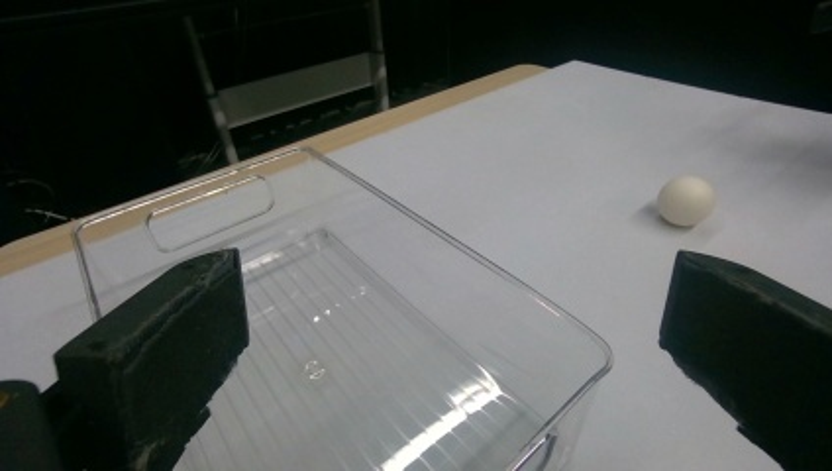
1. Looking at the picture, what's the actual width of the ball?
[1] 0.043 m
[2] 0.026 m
1
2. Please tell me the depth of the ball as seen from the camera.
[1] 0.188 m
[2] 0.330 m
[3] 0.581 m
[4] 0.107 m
2
